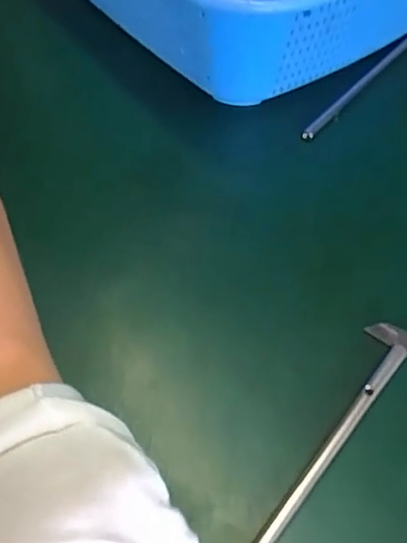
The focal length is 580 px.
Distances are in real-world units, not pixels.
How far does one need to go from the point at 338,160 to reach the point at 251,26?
0.10 m

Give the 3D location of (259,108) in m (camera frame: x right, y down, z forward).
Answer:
(0.030, -0.093, 0.332)

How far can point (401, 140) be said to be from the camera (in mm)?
353

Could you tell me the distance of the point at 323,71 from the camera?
12.96 inches

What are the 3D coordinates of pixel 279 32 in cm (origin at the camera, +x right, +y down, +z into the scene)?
(3.5, -11.1, 27.3)

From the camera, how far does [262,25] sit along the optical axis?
0.866 feet

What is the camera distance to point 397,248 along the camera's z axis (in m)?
0.38

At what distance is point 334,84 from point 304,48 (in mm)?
44

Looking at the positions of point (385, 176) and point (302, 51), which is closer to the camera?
point (302, 51)

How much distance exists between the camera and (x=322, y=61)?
318 mm

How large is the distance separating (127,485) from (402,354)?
0.424ft

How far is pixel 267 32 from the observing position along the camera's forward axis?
26.9cm

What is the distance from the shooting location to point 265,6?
0.25 metres

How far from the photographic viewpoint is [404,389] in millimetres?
235

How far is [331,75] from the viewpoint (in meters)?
0.34

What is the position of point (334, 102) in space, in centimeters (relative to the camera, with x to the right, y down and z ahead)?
(6.9, -9.1, 32.1)

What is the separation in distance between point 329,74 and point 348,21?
0.04 meters

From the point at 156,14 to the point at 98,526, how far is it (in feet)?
0.81
